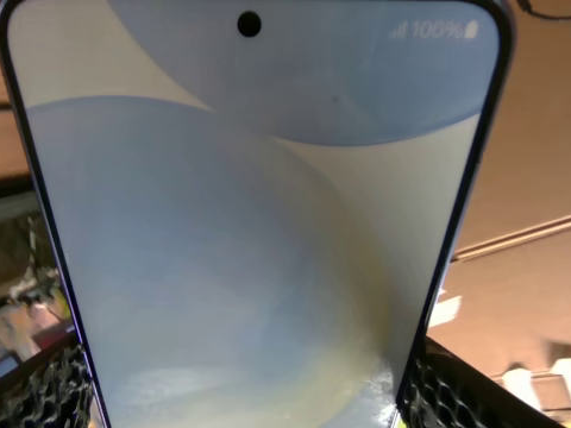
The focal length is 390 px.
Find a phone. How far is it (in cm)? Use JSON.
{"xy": [252, 131], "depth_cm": 6.1}
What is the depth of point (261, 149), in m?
0.062
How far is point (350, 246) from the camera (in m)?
0.070
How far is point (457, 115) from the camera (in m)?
0.058
